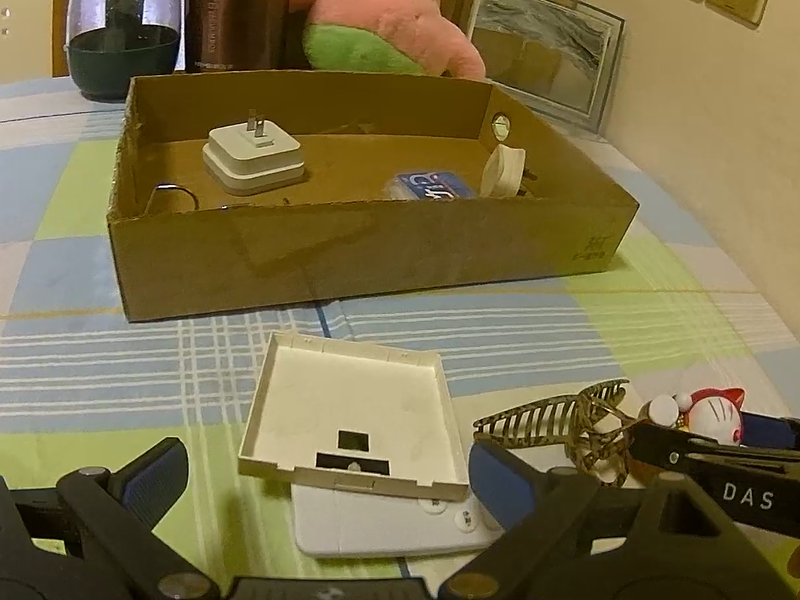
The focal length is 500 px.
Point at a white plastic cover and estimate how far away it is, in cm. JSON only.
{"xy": [350, 414], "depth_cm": 20.7}
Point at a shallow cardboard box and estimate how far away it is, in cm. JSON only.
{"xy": [363, 262], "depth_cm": 25.8}
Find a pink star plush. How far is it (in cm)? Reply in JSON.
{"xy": [390, 11], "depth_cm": 41.8}
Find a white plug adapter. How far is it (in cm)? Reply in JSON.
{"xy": [254, 163], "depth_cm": 32.4}
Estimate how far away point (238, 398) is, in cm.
22.2
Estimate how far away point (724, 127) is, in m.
0.381
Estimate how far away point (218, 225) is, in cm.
21.4
